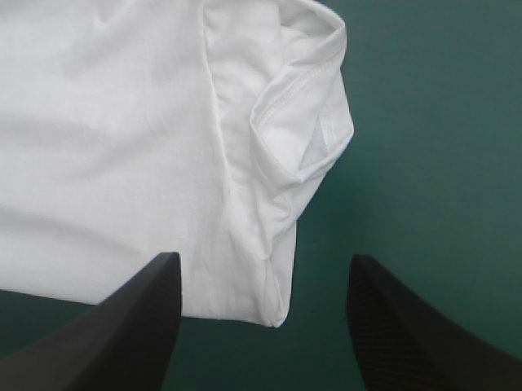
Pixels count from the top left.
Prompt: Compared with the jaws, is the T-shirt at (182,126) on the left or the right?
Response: left

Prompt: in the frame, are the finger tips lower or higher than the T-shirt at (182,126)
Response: lower

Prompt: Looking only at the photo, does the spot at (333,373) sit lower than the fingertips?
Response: yes

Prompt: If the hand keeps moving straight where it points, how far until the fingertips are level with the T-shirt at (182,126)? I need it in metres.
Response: 0.156 metres

